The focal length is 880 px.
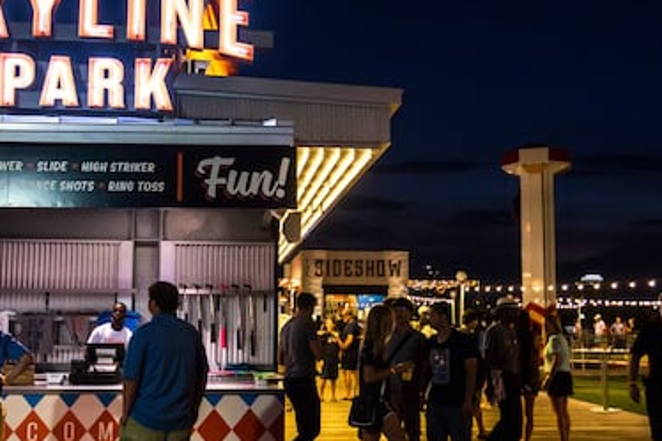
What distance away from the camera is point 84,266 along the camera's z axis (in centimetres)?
1166

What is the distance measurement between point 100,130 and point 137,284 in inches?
136

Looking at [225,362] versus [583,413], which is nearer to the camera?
[225,362]

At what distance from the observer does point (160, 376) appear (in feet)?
18.5

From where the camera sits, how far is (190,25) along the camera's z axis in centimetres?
1300

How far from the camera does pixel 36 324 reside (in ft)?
37.4

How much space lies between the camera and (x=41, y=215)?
11557mm

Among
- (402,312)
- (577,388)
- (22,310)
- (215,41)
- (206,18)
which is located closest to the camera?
(402,312)

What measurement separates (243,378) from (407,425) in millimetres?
2099

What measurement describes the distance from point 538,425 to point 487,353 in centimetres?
456

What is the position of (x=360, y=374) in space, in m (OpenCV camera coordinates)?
(0.22, 1.17, 6.66)

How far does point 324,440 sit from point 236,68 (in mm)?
7987

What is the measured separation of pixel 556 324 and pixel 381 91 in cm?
378

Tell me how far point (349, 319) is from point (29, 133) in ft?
30.6

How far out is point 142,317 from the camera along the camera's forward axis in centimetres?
1142

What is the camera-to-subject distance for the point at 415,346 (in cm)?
673

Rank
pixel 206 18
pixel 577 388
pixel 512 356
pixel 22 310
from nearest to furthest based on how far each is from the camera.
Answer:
1. pixel 512 356
2. pixel 22 310
3. pixel 206 18
4. pixel 577 388

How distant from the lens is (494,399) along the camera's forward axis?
8777 mm

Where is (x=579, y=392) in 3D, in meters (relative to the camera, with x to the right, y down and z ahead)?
(5.44, 3.76, 19.38)

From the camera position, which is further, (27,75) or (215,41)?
(215,41)

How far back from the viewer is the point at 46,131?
8.73 m

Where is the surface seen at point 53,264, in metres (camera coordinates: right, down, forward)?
(-3.71, 0.59, 11.62)

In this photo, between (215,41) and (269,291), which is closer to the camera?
(269,291)
